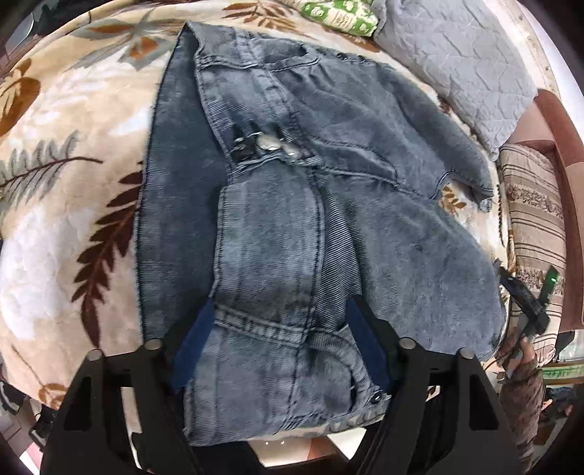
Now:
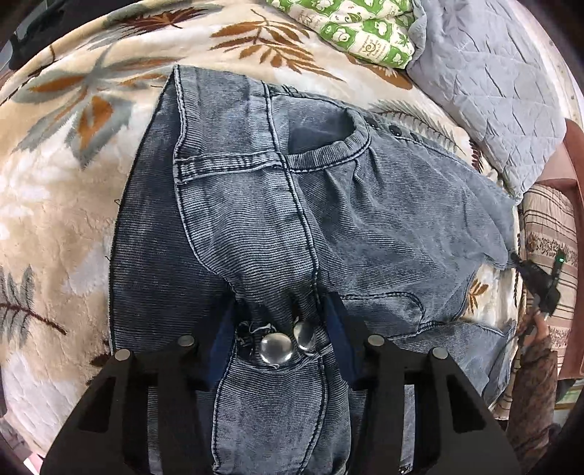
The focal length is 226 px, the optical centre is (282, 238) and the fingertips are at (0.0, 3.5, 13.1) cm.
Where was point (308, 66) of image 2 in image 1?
[292, 30]
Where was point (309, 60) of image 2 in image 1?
[293, 27]
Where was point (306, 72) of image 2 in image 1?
[291, 33]
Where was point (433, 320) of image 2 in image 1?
[410, 186]
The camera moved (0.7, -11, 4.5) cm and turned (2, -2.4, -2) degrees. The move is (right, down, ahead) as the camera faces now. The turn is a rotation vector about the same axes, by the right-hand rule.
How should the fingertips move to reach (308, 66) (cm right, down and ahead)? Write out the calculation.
Same point in image 1: (292, 30)
Lens distortion: too large to triangulate
Depth by eye ≈ 18.0 cm
Right of the camera ≈ 2.7 cm
Down from the camera ≈ -17.6 cm
Offset = (right, down, depth) - fingertips = (2.7, -17.6, 18.0) - (0.0, 3.5, 13.1) = (2.7, -21.1, 4.9) cm
Between the fingers? no
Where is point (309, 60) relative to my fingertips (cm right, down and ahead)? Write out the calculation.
Same point in image 1: (293, 27)
Lens distortion: too large to triangulate
Depth by eye ≈ 18.3 cm
Right of the camera ≈ 2.8 cm
Down from the camera ≈ -19.0 cm
Offset = (right, down, depth) - fingertips = (2.8, -19.0, 18.3) - (0.0, 3.5, 13.1) = (2.8, -22.5, 5.2) cm
Between the fingers? no
